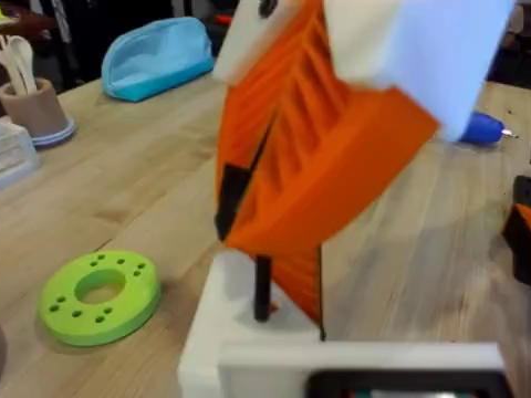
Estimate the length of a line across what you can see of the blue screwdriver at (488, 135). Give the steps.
True span ≈ 4.2 cm
Endpoints: (483, 146), (496, 119)
Span in the image = √((496 - 483)² + (146 - 119)²) = 30 px
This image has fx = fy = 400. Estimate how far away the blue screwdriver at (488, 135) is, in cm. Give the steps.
Distance from the camera = focal length · true span / span in the image = 400 · 4.2 / 30 = 56.0 cm
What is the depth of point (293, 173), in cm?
11.5
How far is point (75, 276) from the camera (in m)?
0.33
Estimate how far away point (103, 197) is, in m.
0.45
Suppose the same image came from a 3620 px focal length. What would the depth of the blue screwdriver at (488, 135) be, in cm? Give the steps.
Distance from the camera = focal length · true span / span in the image = 3620 · 4.2 / 30 = 506.8 cm
